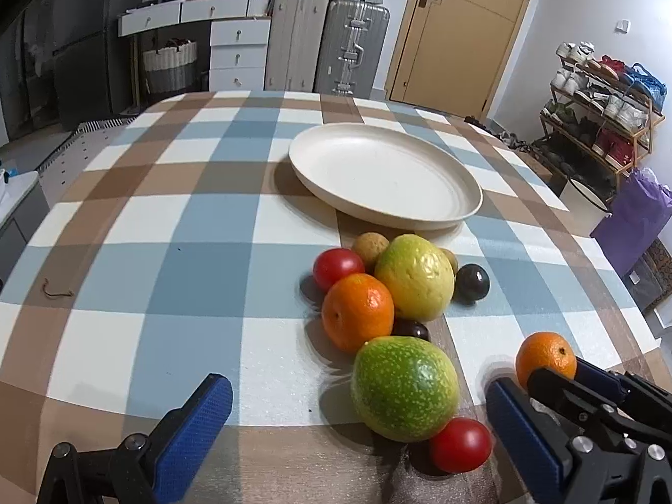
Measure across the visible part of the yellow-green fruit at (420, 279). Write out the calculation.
Real size ≈ 5.3 cm
Edge pixels: (397, 236), (440, 315)
Apparent size = √((440 − 397)² + (315 − 236)²) = 90 px
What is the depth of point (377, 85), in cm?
200.9
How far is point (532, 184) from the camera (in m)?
0.428
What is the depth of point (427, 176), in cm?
32.7
